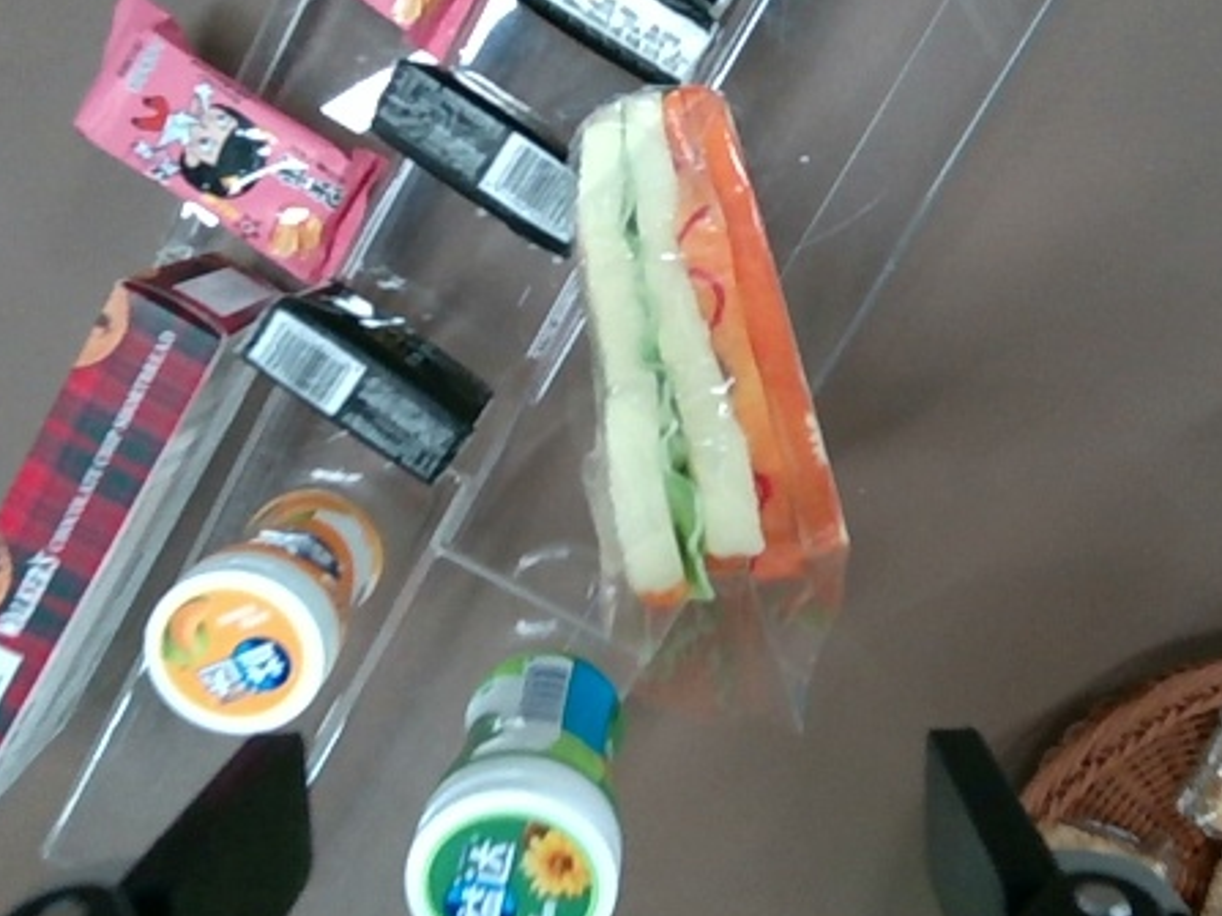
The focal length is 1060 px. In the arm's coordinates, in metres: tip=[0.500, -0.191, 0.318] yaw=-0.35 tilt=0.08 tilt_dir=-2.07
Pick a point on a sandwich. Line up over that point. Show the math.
Sandwich: at (695, 367)
Going straight down, the gripper lands at: (652, 555)
Gap right in the picture ~ 0.010 m
Gap up in the picture ~ 0.034 m
Picture right, in the arm's axes = (cos(yaw), sin(yaw)) = (cos(-0.35), sin(-0.35)) = (0.939, -0.343)
Picture up, in the arm's axes = (-sin(yaw), cos(yaw)) = (0.343, 0.939)
Move = gap right * picture right + gap up * picture up = 0.010 * (0.939, -0.343) + 0.034 * (0.343, 0.939) = (0.021, 0.028) m
Goal = tip + move = (0.500, -0.191) + (0.021, 0.028) = (0.521, -0.163) m
Length of the move = sqrt(0.021**2 + 0.028**2) = 0.035 m
Lined up before the move (within 0.02 m)? 0.035 >= 0.02, so no
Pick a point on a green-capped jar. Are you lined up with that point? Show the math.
Green-capped jar: at (512, 851)
Going straight down, the gripper lands at: (652, 555)
Gap right in the picture ~ -0.040 m
Gap up in the picture ~ -0.089 m
Picture right, in the arm's axes = (cos(yaw), sin(yaw)) = (cos(-0.35), sin(-0.35)) = (0.939, -0.343)
Picture up, in the arm's axes = (-sin(yaw), cos(yaw)) = (0.343, 0.939)
Move = gap right * picture right + gap up * picture up = -0.040 * (0.939, -0.343) + (-0.089) * (0.343, 0.939) = (-0.068, -0.070) m
Goal = tip + move = (0.500, -0.191) + (-0.068, -0.070) = (0.432, -0.261) m
Length of the move = sqrt((-0.068)**2 + (-0.070)**2) = 0.098 m
Lined up (within 0.02 m)? 0.098 >= 0.02, so no
